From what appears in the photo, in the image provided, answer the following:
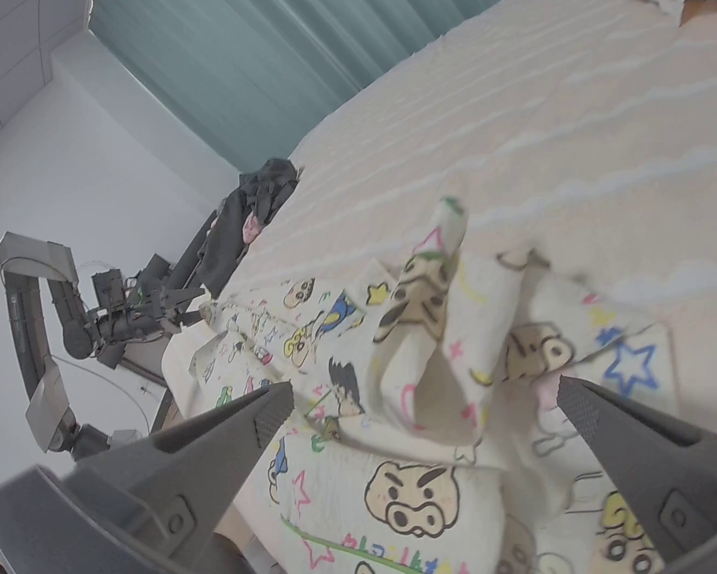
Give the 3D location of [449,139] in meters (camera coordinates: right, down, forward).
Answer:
(0.105, -0.178, 0.295)

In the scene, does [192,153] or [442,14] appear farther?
[192,153]

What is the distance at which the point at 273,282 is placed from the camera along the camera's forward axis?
466 mm

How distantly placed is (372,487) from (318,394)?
98 mm

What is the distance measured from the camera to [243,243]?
803mm

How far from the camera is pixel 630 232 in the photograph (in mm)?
101

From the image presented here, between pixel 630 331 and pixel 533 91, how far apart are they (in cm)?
28.1

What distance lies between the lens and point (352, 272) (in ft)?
0.954

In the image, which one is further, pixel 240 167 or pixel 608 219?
pixel 240 167

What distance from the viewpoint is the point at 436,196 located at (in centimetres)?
24.9

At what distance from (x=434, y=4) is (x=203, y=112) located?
78.51 inches

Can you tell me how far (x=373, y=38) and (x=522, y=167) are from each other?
5.082ft

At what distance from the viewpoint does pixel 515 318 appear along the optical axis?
11.7 centimetres

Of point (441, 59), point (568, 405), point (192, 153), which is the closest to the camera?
point (568, 405)

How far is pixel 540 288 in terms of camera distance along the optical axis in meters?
0.115

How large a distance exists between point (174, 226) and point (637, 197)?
293.4 cm

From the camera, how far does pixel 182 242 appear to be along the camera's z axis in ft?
7.885

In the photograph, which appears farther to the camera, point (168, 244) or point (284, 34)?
point (168, 244)

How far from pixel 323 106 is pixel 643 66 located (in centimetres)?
187.8

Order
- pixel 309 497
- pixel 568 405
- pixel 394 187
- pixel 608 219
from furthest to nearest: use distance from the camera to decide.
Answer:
pixel 394 187 → pixel 309 497 → pixel 608 219 → pixel 568 405

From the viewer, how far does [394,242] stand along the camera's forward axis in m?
0.261

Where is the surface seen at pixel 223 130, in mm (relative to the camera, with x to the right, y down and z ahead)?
(-1202, -1263, 2097)

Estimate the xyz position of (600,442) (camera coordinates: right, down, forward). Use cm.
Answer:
(6.5, 4.8, 5.6)
